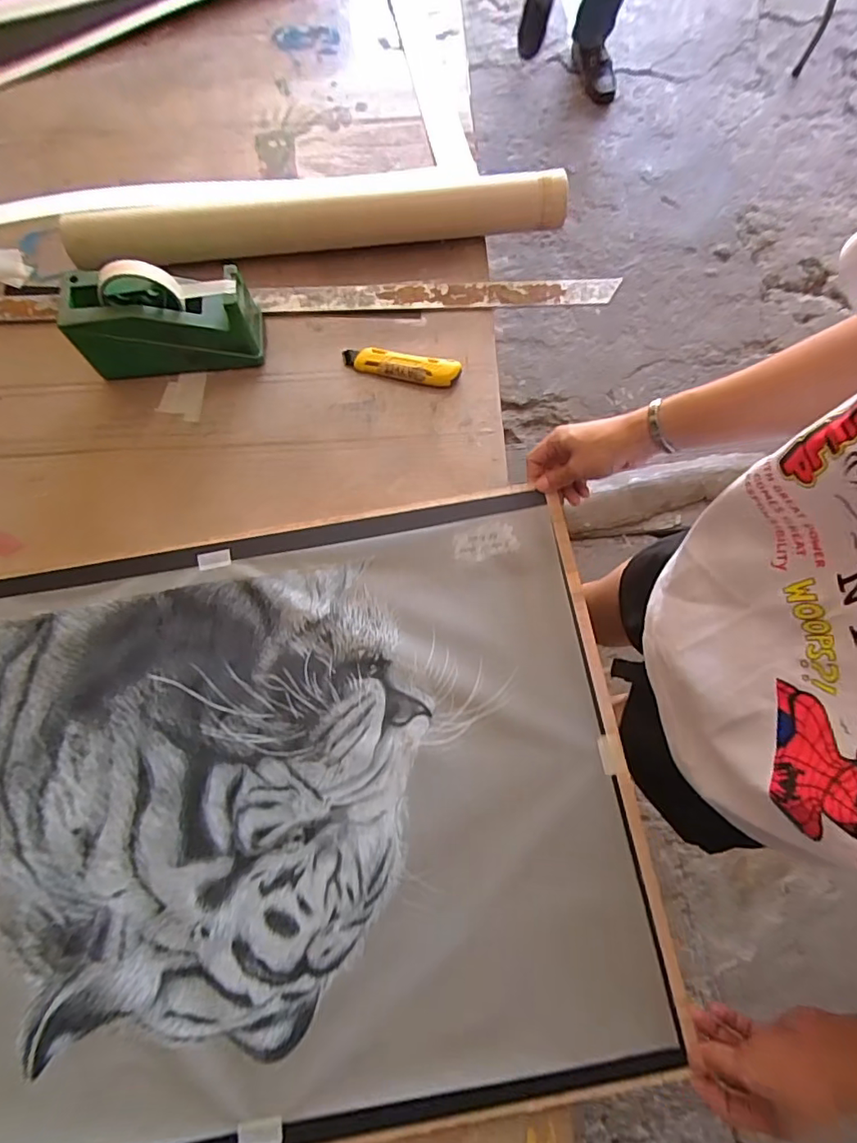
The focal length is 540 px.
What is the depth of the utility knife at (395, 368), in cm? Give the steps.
Opposite edges: (342, 357), (460, 375)
True size across the line of sight ≈ 14.7 cm
Size in pixels = √((460 - 342)² + (375 - 357)²) = 119 px
Depth = focal length × true size / size in pixels = 540 × 14.7 / 119 = 66.7 cm
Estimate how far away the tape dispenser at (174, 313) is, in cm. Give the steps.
Opposite edges: (57, 326), (259, 308)
True size across the line of sight ≈ 23.4 cm
Size in pixels = √((259 - 57)² + (326 - 308)²) = 203 px
Depth = focal length × true size / size in pixels = 540 × 23.4 / 203 = 62.2 cm
